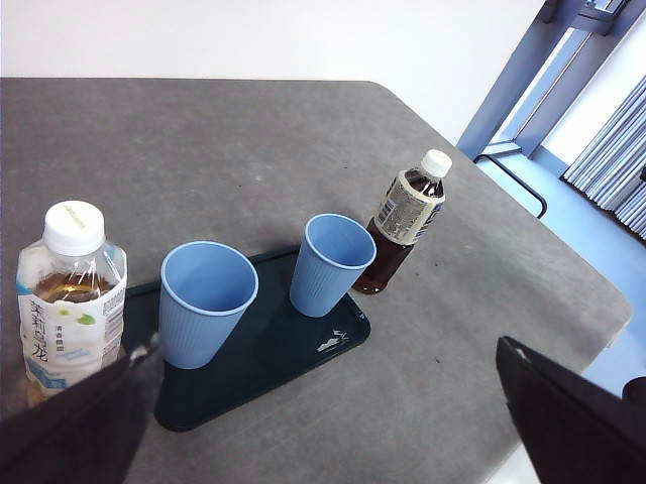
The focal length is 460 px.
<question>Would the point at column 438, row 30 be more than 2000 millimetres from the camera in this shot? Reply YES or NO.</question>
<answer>NO.</answer>
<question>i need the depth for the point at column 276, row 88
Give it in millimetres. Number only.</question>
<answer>935</answer>
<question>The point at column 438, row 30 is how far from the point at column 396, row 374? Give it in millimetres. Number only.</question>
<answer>921</answer>
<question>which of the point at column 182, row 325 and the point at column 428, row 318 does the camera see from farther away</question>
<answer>point at column 428, row 318</answer>
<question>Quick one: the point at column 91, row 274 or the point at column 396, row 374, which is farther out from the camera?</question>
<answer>point at column 396, row 374</answer>
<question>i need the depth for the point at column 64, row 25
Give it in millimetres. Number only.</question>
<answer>641</answer>
